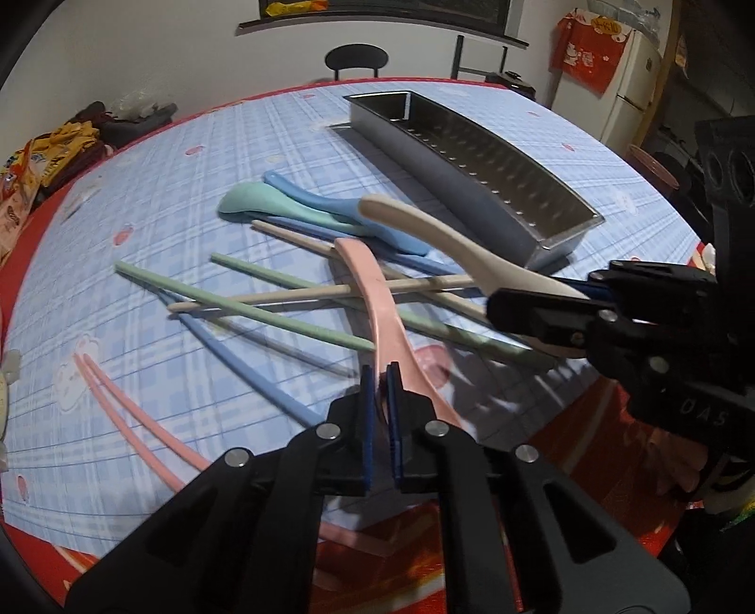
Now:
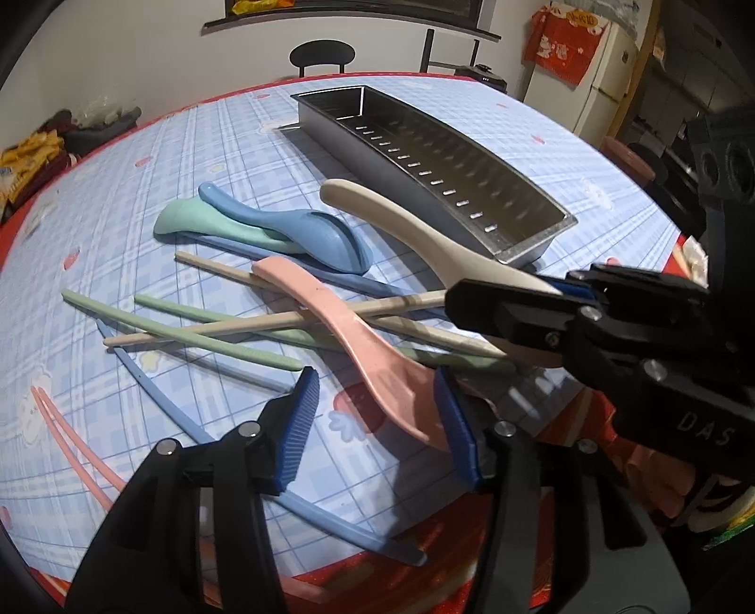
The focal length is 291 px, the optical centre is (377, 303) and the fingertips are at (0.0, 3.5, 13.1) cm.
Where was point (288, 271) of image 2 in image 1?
[357, 254]
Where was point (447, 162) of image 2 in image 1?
[489, 165]
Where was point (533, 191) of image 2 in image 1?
[566, 193]
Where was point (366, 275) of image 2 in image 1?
[427, 257]
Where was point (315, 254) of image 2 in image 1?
[383, 238]
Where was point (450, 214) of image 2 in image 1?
[503, 208]
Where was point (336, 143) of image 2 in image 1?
[391, 142]
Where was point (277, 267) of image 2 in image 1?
[348, 248]
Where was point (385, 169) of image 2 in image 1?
[440, 168]
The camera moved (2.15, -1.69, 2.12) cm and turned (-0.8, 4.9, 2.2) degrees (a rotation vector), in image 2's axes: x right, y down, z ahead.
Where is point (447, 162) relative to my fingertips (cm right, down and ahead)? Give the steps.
In image 1: (489, 165)
Lens distortion: too large to triangulate
Estimated depth ≈ 23.7 cm
Right of the camera ≈ 6.3 cm
Down from the camera ≈ -12.8 cm
Offset = (right, down, depth) − fingertips = (6.3, -12.8, 23.7) − (0.0, 3.5, 13.1) = (6.3, -16.3, 10.6) cm
Would closing now pinch that exact spot? no
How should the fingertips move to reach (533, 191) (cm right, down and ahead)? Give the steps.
In image 1: (566, 193)
Lens distortion: too large to triangulate
Estimated depth ≈ 17.6 cm
Right of the camera ≈ 11.2 cm
Down from the camera ≈ -8.0 cm
Offset = (right, down, depth) − fingertips = (11.2, -8.0, 17.6) − (0.0, 3.5, 13.1) = (11.2, -11.5, 4.5) cm
Would closing now pinch that exact spot? no
